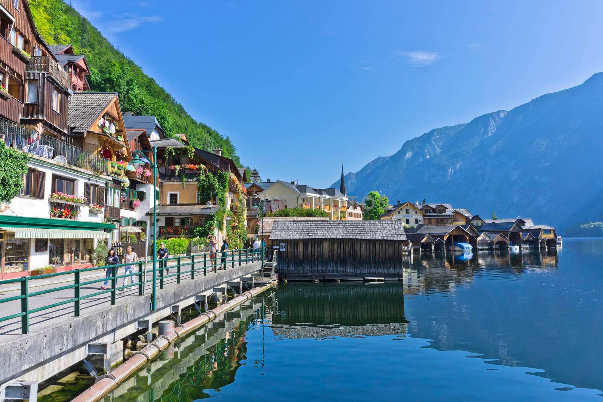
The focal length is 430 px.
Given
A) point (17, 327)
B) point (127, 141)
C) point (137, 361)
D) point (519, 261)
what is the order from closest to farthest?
point (17, 327) → point (137, 361) → point (127, 141) → point (519, 261)

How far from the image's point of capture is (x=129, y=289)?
17734mm

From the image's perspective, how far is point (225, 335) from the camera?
1978 centimetres

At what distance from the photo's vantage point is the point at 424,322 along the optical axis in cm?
2316

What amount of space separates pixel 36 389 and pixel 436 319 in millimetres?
19625

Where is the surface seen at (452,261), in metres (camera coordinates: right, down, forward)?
(24.86, 9.91, 71.31)

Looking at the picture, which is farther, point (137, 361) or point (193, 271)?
point (193, 271)

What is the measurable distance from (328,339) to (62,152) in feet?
70.4

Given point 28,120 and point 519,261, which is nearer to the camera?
point 28,120

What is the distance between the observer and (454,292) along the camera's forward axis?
34625mm

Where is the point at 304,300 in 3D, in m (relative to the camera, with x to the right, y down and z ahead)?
(0.20, 6.93, 30.25)

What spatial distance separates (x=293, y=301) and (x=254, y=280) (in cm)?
618

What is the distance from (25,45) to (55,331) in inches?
1154

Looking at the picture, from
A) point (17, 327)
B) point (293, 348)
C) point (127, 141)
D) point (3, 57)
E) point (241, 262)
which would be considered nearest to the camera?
point (17, 327)

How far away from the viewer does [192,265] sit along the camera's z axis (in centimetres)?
2180

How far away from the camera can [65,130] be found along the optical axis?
31.7 meters

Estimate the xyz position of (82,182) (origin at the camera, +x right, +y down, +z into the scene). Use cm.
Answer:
(-1531, -129, 3038)

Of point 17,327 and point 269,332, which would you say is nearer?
point 17,327

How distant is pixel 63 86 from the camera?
3125 cm

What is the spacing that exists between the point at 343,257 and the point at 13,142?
84.8 feet

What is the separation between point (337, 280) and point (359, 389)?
25.9 m

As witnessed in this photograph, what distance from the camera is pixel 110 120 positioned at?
38969mm

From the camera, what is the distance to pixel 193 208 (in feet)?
163
